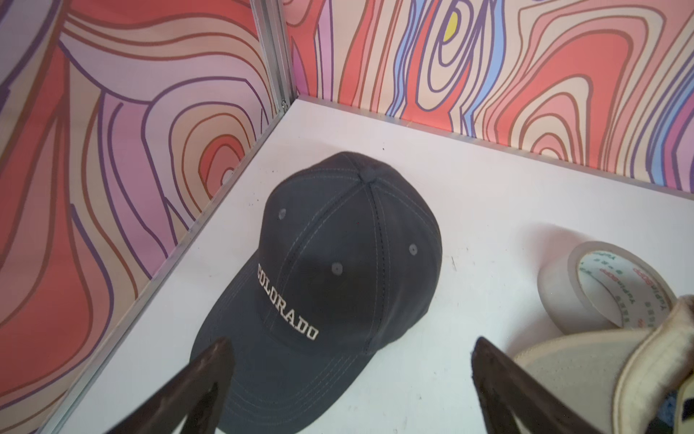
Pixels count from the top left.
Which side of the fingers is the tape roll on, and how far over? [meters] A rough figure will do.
right: 0.29

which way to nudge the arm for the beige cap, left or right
right

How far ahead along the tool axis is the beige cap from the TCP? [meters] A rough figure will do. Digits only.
0.06

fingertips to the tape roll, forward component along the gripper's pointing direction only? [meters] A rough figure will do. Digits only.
0.15

